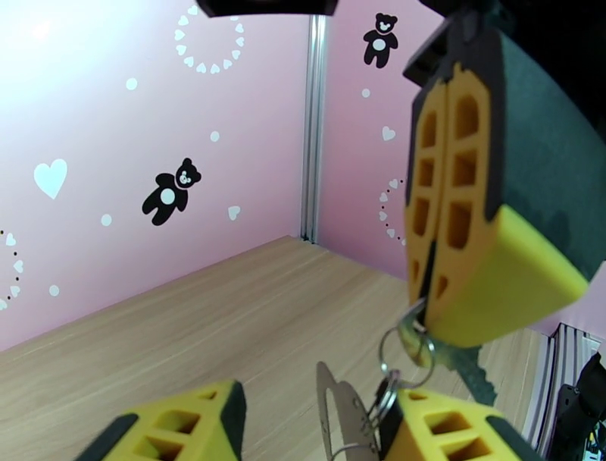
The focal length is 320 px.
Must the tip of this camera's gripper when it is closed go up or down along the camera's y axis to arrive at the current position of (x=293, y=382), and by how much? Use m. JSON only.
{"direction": "down", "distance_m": 0.152}

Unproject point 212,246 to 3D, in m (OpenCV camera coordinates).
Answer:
(-0.224, 0.022, 0.708)

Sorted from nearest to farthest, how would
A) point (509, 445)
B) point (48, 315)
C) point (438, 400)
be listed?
point (509, 445)
point (438, 400)
point (48, 315)

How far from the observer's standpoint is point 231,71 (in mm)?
616

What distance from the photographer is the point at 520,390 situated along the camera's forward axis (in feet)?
1.164

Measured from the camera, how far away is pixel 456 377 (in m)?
0.401

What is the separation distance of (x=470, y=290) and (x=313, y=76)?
83.6 centimetres

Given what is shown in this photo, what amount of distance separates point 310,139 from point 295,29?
1.043 feet

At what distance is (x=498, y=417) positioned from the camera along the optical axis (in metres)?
0.060

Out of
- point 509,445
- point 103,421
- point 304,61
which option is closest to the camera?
point 509,445

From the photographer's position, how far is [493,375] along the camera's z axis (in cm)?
39.6

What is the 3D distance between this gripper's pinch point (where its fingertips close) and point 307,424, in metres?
0.307

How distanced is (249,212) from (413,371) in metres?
0.527

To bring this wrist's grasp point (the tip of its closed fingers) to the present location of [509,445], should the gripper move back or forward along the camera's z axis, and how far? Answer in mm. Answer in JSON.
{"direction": "back", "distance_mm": 42}

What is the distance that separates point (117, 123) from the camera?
0.463 m

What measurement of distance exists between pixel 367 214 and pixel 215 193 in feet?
1.236

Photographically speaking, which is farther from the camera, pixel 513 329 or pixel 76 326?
pixel 76 326

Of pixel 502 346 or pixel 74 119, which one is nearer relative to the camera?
pixel 74 119

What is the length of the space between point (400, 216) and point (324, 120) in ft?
1.069

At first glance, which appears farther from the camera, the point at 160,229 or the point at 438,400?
the point at 160,229

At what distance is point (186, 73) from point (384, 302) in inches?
23.70

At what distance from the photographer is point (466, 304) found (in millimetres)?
63

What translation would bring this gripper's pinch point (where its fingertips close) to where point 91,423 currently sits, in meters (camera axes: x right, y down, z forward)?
(-0.291, 0.197, 0.185)

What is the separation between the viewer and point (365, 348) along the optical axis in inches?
18.70

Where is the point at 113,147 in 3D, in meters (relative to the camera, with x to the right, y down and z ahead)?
(-0.356, -0.162, 0.471)

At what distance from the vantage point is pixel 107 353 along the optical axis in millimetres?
404

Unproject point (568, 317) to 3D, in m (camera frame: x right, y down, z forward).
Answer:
(0.563, 0.174, 0.487)
